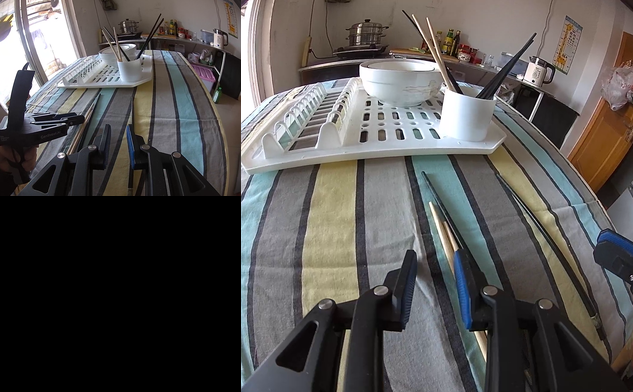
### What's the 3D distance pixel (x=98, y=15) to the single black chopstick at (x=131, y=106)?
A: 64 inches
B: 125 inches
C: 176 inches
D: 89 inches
A

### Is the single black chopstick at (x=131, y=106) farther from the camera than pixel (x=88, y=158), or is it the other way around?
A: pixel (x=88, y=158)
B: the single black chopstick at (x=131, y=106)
B

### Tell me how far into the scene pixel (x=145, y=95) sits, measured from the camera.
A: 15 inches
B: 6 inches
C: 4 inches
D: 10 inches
D

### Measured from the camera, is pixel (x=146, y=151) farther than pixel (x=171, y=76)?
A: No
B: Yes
A

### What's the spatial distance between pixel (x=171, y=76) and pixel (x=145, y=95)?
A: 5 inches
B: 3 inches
A

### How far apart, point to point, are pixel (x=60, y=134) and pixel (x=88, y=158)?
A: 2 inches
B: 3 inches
B

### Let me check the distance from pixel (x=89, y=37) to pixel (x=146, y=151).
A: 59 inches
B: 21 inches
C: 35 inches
A

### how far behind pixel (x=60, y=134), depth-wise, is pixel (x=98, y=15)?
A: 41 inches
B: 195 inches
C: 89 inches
A

